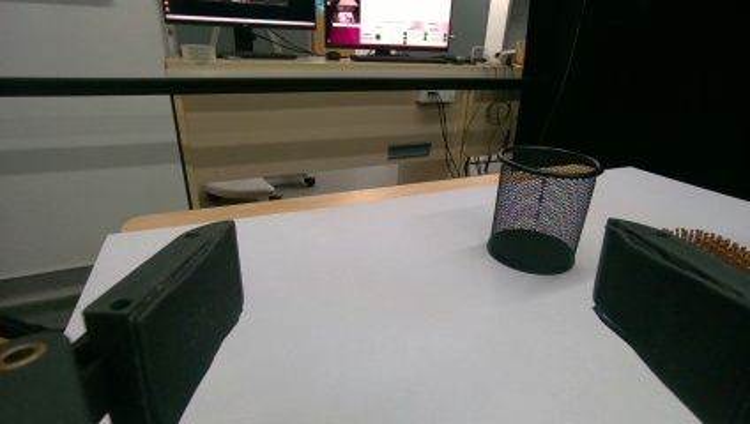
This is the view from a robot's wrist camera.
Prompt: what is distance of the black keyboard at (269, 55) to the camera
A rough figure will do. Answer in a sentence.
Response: Seen from the camera, the black keyboard at (269, 55) lies at a depth of 153 centimeters.

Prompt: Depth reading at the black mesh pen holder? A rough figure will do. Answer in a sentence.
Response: In camera coordinates, the black mesh pen holder has a depth of 32 centimeters.

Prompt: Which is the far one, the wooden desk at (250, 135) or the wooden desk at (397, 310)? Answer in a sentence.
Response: Checking the wooden desk at (250, 135) against the wooden desk at (397, 310), the farther from the camera turns out to be the wooden desk at (250, 135).

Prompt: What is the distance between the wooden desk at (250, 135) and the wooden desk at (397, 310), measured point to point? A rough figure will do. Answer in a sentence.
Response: The actual distance between the wooden desk at (250, 135) and the wooden desk at (397, 310) is close to 126 centimeters.

